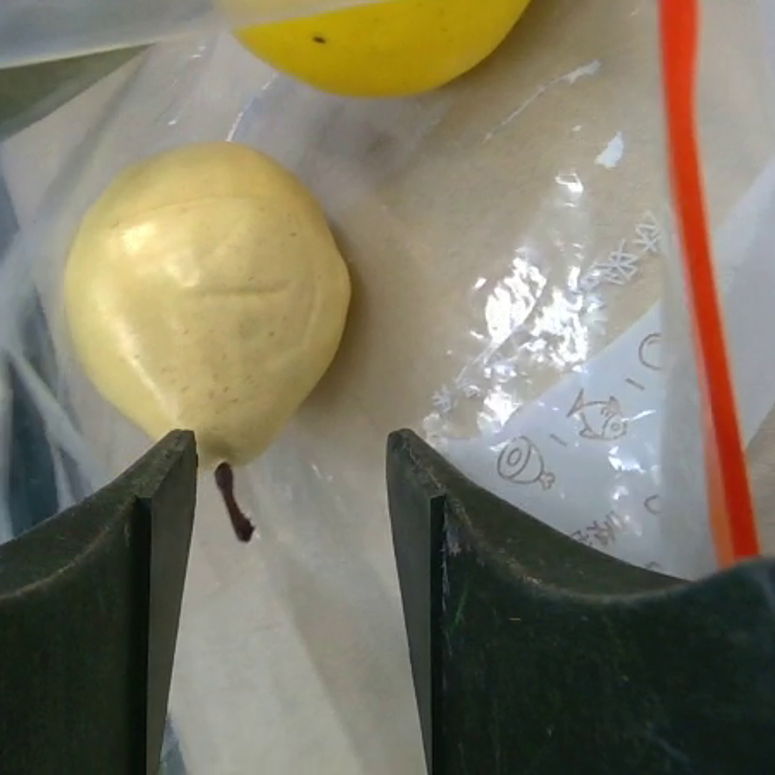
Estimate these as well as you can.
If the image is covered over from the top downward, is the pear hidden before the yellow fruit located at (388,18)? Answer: no
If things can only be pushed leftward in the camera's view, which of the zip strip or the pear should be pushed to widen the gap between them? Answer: the pear
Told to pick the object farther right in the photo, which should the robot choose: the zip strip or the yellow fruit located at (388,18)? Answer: the zip strip
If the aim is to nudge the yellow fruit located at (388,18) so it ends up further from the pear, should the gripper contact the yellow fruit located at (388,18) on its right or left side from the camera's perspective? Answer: left
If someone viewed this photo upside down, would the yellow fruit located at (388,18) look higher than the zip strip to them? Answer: no
